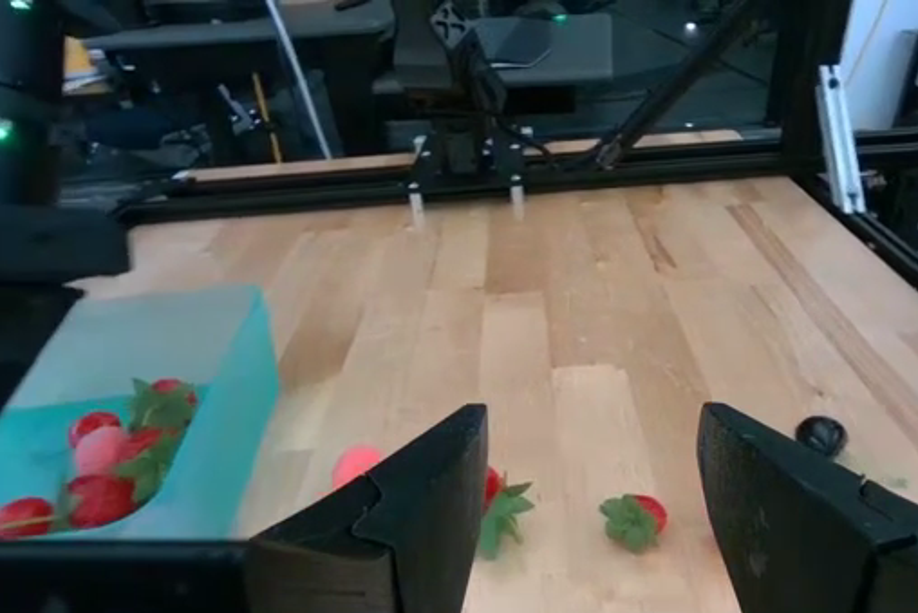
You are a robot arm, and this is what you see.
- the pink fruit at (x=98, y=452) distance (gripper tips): 318 millimetres.
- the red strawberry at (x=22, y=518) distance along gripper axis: 129 millimetres.
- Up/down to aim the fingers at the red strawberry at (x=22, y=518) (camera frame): Down.
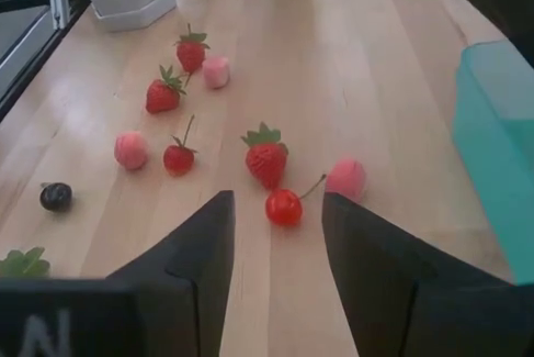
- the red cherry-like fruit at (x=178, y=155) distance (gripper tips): 206 millimetres.
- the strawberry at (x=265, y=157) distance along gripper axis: 157 millimetres.
